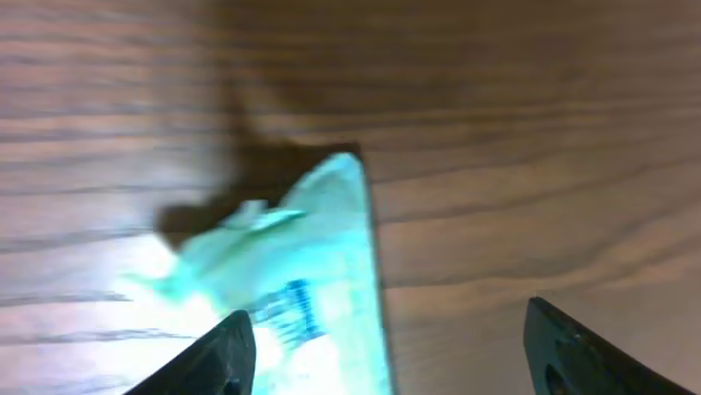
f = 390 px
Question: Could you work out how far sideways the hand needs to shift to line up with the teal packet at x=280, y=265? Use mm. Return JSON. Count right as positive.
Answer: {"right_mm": -33}

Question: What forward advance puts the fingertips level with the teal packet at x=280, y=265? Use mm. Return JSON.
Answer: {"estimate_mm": 38}

